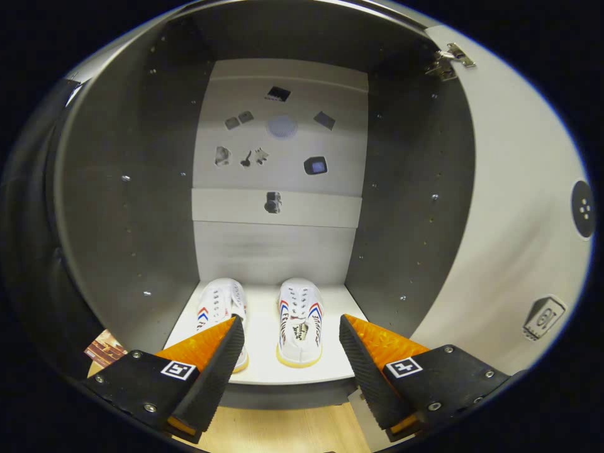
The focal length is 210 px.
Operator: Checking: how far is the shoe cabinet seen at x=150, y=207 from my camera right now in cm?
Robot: 21.7 cm
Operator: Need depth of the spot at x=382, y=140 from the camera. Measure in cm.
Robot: 31.7 cm
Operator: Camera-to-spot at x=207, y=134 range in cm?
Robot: 33.7 cm
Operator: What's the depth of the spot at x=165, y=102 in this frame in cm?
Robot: 19.1 cm
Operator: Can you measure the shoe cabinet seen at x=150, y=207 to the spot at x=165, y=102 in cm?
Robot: 17.7 cm
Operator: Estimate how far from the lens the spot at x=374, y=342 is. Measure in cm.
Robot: 9.7 cm
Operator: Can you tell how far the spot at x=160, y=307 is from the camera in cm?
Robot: 22.4 cm
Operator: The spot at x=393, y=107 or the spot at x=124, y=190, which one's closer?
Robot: the spot at x=124, y=190
